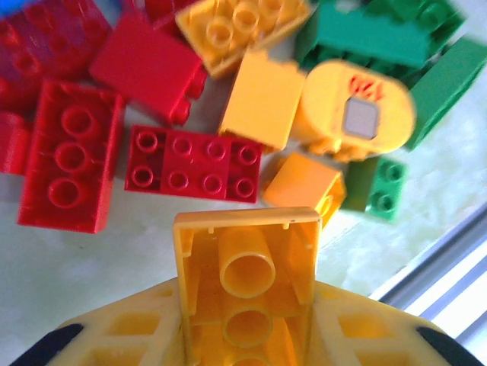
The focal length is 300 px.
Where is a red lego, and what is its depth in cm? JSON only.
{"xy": [78, 127], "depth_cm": 13.5}
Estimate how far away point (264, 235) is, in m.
0.083
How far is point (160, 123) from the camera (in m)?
0.155
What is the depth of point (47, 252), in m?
0.148
